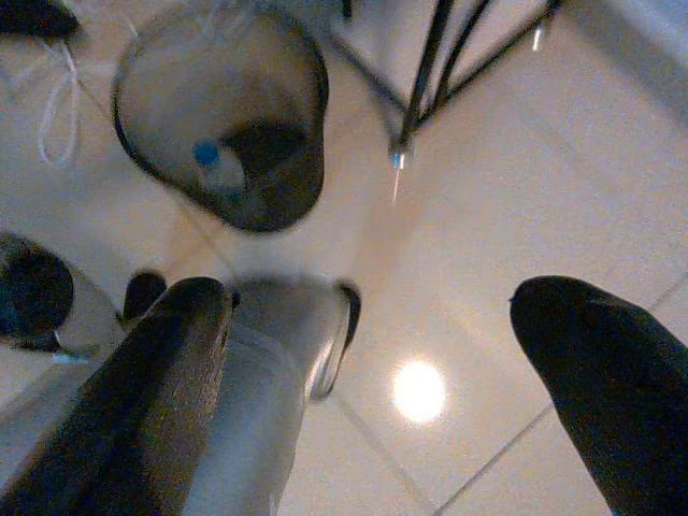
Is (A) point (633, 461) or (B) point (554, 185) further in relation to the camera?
(B) point (554, 185)

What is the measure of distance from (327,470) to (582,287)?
2.034ft

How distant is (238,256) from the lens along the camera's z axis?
0.67 meters

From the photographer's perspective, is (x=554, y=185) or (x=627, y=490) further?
(x=554, y=185)

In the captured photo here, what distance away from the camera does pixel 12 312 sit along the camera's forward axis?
13.20 inches

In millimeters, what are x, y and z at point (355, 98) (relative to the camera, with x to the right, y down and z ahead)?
(18, -250, 704)

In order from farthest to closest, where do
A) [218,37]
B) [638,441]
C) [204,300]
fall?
[218,37]
[204,300]
[638,441]

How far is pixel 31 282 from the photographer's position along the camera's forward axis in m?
0.35

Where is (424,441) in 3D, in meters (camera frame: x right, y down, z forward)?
(0.114, 0.268, 0.620)

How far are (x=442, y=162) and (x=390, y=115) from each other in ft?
0.37

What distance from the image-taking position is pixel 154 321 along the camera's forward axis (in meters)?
0.08

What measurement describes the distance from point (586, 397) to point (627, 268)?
2.245 ft

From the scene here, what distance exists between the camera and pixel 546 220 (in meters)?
0.66

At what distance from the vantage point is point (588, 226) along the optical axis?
0.66 m

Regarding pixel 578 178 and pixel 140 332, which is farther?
pixel 578 178

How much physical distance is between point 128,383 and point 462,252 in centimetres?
63.3

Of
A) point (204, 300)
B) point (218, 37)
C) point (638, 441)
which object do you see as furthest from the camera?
point (218, 37)

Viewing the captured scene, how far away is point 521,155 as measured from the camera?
67.9cm

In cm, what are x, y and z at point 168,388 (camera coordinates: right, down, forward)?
(-2.6, 2.0, 6.4)

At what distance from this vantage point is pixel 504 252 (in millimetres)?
656

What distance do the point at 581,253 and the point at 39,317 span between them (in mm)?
676

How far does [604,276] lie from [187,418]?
706 mm

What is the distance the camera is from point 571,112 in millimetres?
690
